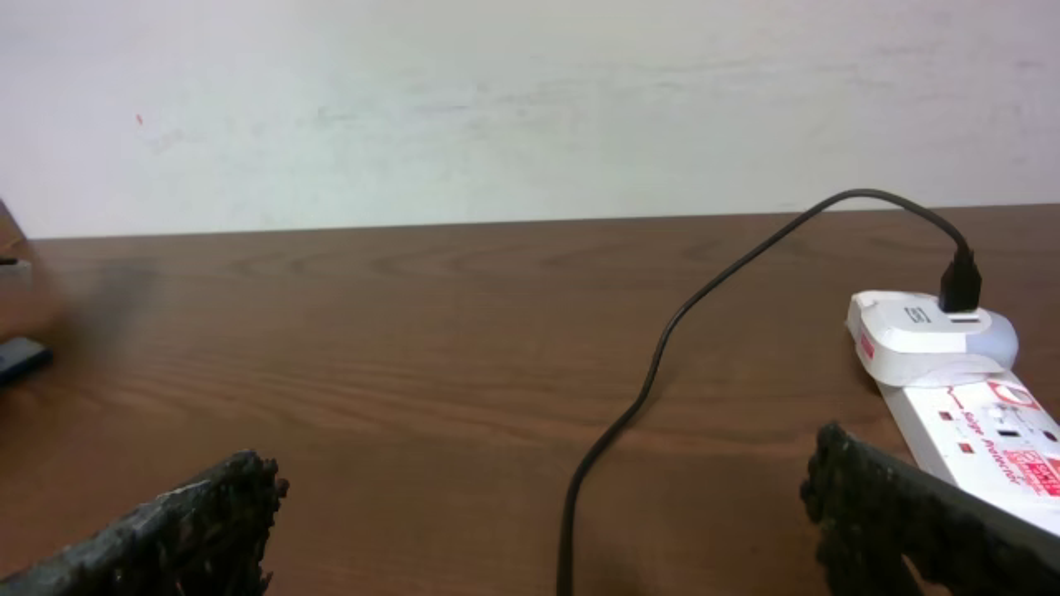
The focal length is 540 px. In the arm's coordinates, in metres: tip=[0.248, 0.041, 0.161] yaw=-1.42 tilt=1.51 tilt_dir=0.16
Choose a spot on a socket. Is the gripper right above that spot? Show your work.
Socket: pixel (976, 406)
Going straight down, the gripper lands: below the image
Gap right in the image ≈ 0.218 m
Gap up in the image ≈ 0.152 m
Image right, in the arm's axes = (cos(yaw), sin(yaw)) = (cos(-1.42), sin(-1.42)) = (0.150, -0.989)
Image up, in the arm's axes = (-sin(yaw), cos(yaw)) = (0.989, 0.150)
Move = gap right · image right + gap up · image up = 0.218 · (0.150, -0.989) + 0.152 · (0.989, 0.150) = (0.183, -0.193) m
Target = tip + move = (0.248, 0.041) + (0.183, -0.193) = (0.431, -0.152) m
Length of the move = √(0.183² + (-0.193)²) = 0.266 m
Lined up (within 0.02 m)? 0.266 ≥ 0.02, so no
